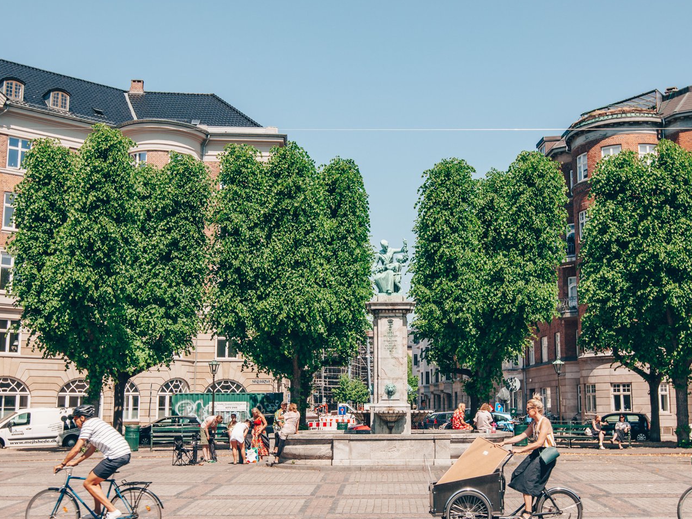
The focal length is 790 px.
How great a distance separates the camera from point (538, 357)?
198 ft

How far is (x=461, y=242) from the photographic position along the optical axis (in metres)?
37.2

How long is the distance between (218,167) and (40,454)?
24152 millimetres

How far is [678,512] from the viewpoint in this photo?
438 inches

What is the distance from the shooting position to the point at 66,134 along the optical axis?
49.9m

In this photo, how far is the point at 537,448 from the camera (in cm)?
1115

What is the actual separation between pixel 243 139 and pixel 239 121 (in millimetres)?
3638

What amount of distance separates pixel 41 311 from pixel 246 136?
23834 millimetres

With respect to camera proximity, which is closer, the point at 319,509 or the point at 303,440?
the point at 319,509

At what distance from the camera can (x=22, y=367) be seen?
45791 mm

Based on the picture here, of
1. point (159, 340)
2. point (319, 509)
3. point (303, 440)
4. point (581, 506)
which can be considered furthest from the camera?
point (159, 340)

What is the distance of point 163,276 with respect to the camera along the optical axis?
36.0 metres

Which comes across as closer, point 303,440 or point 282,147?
point 303,440

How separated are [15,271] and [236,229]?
374 inches

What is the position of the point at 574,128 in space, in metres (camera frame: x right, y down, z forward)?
(15.16, -8.67, 51.77)

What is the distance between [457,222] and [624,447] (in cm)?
1270

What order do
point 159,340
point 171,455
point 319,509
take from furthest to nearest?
point 159,340 > point 171,455 > point 319,509

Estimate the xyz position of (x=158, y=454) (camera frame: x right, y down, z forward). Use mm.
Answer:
(-7363, 7696, 31049)

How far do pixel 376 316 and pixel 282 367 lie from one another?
1242 centimetres

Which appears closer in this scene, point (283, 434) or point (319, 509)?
point (319, 509)

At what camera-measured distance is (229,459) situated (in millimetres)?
27832

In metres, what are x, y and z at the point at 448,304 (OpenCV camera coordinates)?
(4.79, 2.09, 36.57)

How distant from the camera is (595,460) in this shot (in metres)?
25.9
